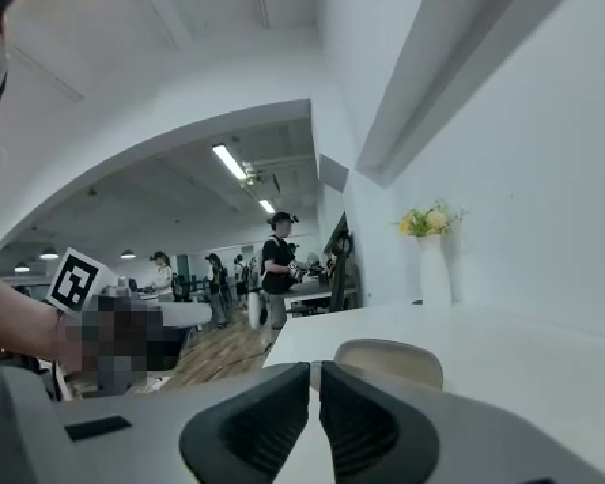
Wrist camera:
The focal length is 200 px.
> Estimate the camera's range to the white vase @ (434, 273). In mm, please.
About 549 mm.
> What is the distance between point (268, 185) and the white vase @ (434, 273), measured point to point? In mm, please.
The distance is about 4296 mm.
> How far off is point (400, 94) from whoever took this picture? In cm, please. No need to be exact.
Roughly 58 cm.
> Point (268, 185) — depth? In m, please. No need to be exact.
Maybe 4.47 m.
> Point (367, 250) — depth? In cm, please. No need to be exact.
Roughly 111 cm.
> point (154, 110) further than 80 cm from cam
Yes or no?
yes
